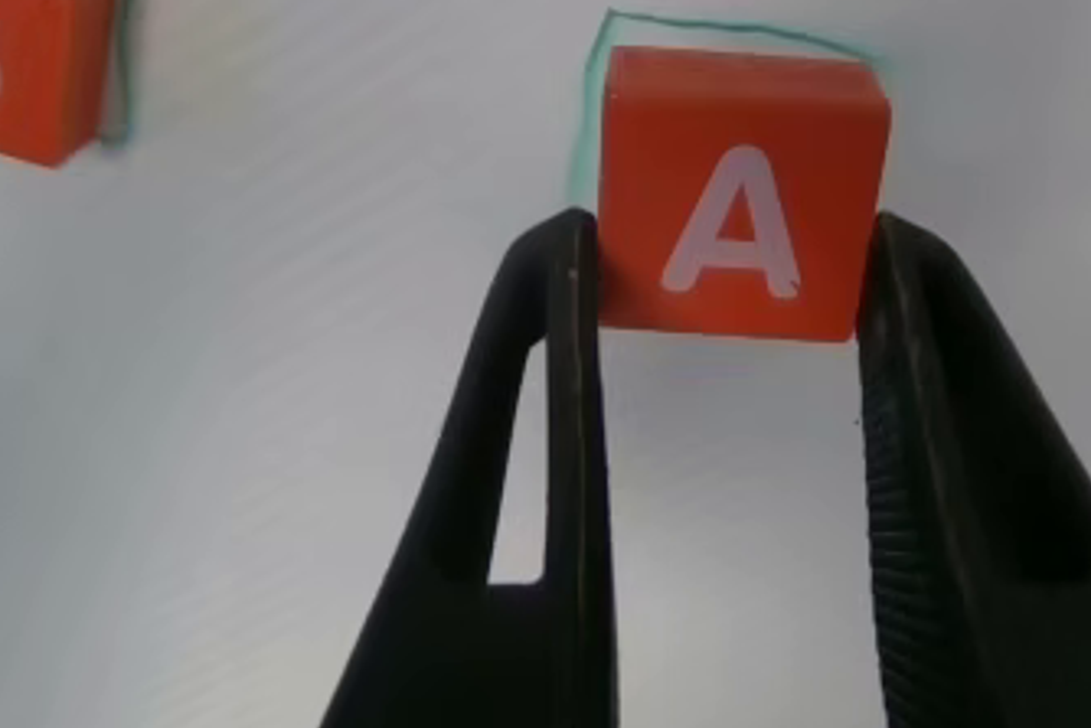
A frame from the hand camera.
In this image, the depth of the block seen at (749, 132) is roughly 10.9 centimetres.
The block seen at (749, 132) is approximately 2.9 centimetres in width.
